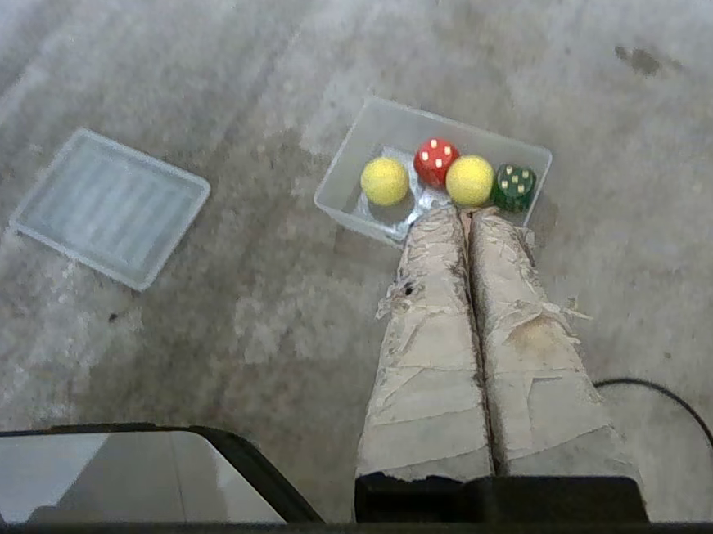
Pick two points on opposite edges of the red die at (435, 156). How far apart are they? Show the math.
True span ≈ 6.2 cm
Opposite edges: (424, 182), (444, 140)
Span in the image = √((444 - 424)² + (182 - 140)²) = 47 px
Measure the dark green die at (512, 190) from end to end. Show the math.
True span ≈ 6.0 cm
Opposite edges: (507, 211), (519, 166)
Span in the image = √((519 - 507)² + (211 - 166)²) = 47 px
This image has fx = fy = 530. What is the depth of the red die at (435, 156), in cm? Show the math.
Depth = focal length × true span / span in the image = 530 × 6.2 / 47 = 69.9 cm
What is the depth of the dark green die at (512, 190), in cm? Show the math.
Depth = focal length × true span / span in the image = 530 × 6.0 / 47 = 67.7 cm
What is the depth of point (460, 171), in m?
0.688
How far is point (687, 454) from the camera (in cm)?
60.2
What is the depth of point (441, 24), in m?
0.847
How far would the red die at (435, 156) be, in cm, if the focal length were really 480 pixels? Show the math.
Depth = focal length × true span / span in the image = 480 × 6.2 / 47 = 63.3 cm
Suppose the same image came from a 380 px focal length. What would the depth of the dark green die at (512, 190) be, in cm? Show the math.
Depth = focal length × true span / span in the image = 380 × 6.0 / 47 = 48.5 cm
